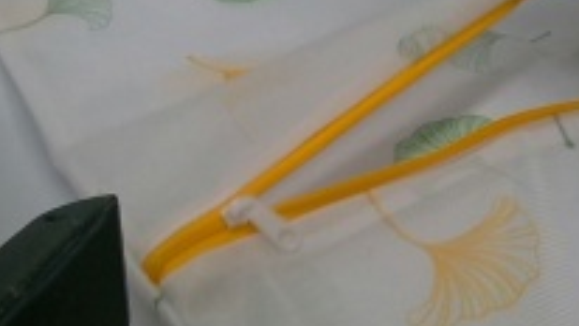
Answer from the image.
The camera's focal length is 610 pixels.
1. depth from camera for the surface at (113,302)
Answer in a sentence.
The camera's distance to the surface at (113,302) comes out to 92 mm.
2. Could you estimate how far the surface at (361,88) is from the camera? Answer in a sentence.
Measured from the camera, the surface at (361,88) is 256 mm away.
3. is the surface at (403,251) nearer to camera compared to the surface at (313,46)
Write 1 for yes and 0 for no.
1
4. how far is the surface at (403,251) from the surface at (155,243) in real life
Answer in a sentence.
The Euclidean distance from the surface at (155,243) to the surface at (403,251) measures 80 mm.
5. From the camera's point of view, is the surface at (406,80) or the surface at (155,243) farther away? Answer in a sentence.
For the surface at (155,243) versus the surface at (406,80), the deeper object is the surface at (406,80).
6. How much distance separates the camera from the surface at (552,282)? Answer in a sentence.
The range from the camera to the surface at (552,282) is 183 mm.
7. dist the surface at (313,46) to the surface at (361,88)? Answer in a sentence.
The surface at (313,46) and the surface at (361,88) sit about 38 mm from each other.
